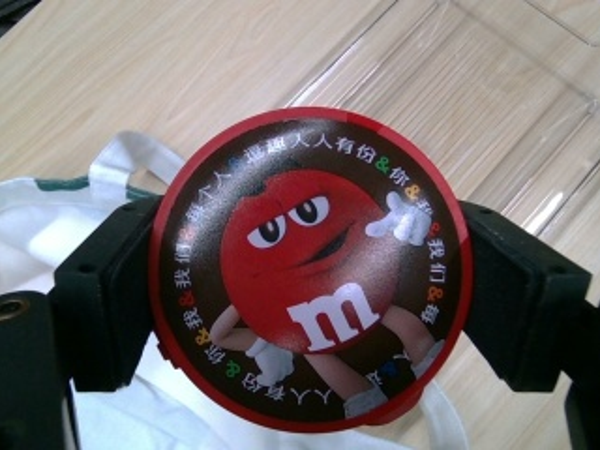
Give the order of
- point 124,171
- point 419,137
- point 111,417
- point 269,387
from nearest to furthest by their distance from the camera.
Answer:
point 269,387 < point 124,171 < point 111,417 < point 419,137

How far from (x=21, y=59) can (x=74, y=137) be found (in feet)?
0.303

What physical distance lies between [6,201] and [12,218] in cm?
2.1

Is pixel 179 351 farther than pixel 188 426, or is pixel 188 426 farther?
pixel 188 426

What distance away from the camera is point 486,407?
0.291 meters

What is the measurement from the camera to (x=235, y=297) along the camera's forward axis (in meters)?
0.072

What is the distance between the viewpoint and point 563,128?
32.7cm

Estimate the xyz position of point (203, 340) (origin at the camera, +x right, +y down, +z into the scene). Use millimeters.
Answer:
(-17, 20, 71)

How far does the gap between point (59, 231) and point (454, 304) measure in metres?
0.268

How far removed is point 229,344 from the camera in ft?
0.233

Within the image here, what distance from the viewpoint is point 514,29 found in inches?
13.48

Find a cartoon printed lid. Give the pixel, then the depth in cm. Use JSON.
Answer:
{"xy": [310, 269], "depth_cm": 7.2}

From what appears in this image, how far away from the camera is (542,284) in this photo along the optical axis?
67mm

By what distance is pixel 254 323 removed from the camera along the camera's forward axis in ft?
0.234

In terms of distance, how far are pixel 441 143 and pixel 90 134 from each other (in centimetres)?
28.3

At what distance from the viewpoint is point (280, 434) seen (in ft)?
0.845

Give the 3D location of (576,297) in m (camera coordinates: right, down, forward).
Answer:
(0.045, 0.012, 0.068)

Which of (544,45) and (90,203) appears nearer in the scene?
(90,203)
